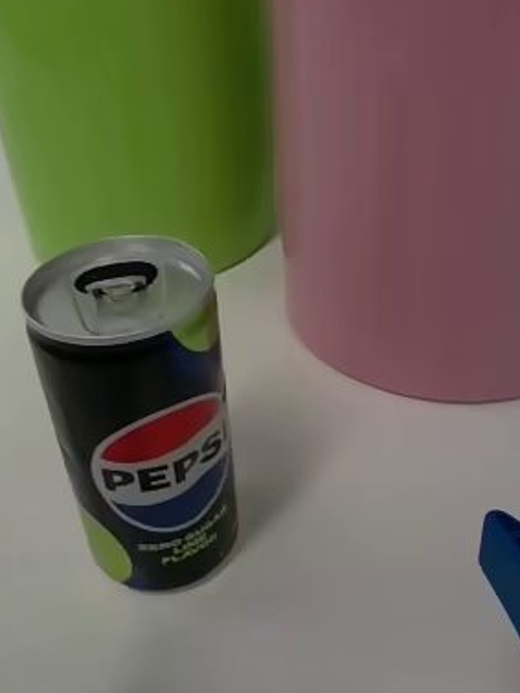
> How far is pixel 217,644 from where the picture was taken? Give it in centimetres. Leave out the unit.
22
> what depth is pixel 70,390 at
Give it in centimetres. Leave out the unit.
18
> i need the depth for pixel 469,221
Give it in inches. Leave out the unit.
10
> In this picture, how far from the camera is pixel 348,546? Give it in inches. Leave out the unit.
10
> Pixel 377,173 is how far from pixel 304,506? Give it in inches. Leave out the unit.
5
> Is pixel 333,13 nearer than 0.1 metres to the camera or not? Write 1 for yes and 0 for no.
0
